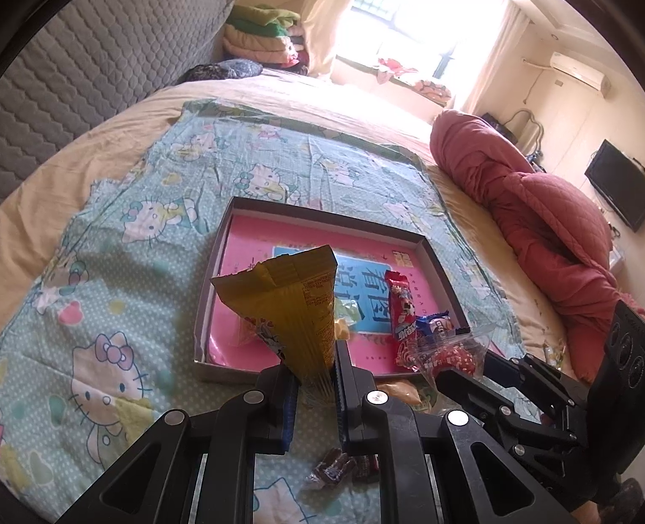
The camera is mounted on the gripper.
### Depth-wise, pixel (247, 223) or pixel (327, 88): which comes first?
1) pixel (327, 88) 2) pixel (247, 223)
2

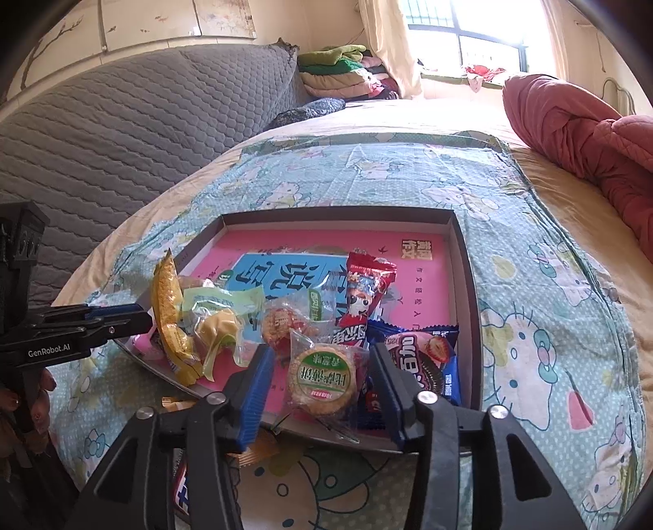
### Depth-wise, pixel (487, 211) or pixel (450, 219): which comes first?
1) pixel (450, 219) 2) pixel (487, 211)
1

